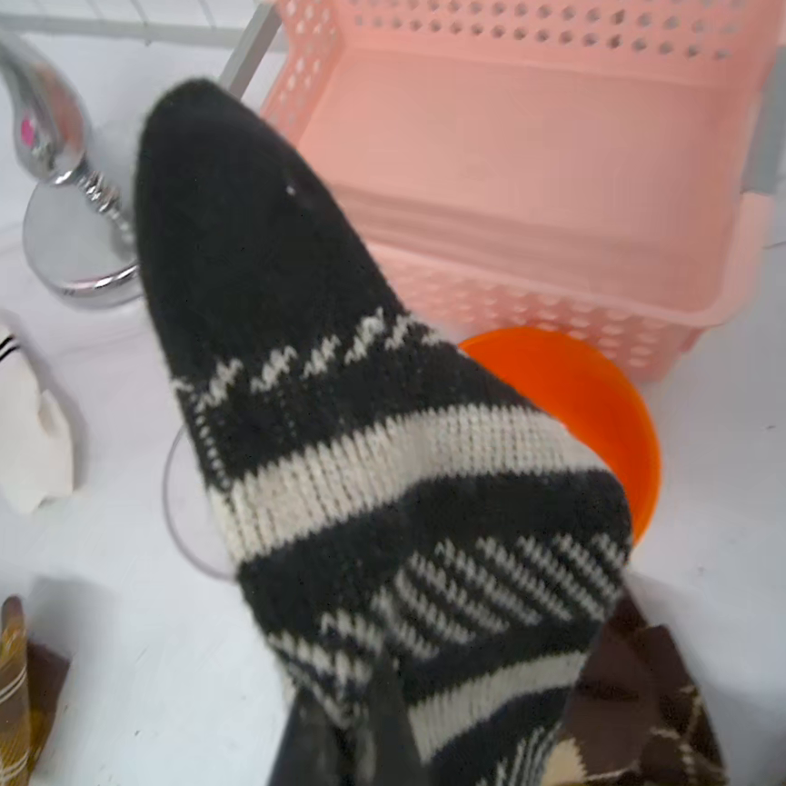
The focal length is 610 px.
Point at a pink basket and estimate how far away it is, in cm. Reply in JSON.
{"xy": [529, 97], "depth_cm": 41.0}
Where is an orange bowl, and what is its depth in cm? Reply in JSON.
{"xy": [542, 362], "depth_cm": 29.2}
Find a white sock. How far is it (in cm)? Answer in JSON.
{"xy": [2, 419], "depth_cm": 41.0}
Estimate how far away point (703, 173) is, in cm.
35.7
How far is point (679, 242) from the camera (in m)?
0.345
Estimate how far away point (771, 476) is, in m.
0.291
